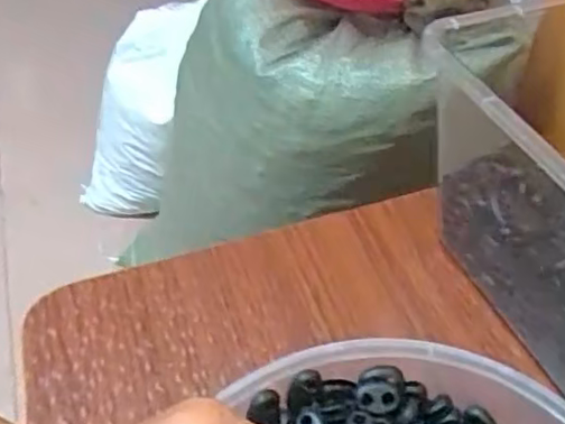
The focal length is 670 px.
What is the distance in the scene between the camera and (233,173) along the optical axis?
737mm

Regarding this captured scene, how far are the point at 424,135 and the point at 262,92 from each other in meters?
0.159

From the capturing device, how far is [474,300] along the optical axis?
1.310 feet

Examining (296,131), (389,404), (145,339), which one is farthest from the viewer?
(296,131)

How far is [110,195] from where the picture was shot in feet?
3.674

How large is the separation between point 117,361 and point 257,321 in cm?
7.5

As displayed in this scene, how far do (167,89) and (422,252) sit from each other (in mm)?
736

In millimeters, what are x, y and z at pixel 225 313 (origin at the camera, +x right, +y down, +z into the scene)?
(-30, 56, 396)

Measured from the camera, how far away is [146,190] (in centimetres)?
108.4

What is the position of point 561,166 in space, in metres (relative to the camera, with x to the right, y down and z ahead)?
(0.113, -0.018, 0.261)

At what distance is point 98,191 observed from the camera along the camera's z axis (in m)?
1.126

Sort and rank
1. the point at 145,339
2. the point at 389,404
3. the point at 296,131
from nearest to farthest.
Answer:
1. the point at 389,404
2. the point at 145,339
3. the point at 296,131

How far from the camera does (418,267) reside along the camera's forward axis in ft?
1.355

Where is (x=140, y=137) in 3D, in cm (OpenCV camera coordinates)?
(-20.4, -11.2, 101.5)

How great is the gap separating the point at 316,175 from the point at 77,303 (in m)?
0.332

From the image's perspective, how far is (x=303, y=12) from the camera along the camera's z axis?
2.205ft

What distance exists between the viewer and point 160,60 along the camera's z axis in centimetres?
103.5

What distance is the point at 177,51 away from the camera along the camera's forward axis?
1.019m

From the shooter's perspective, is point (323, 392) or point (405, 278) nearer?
point (323, 392)

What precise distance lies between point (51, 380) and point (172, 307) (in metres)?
0.069

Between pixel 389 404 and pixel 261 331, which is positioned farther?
pixel 261 331

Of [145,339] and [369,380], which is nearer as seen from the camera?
[369,380]

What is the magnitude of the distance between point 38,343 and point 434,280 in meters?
0.222
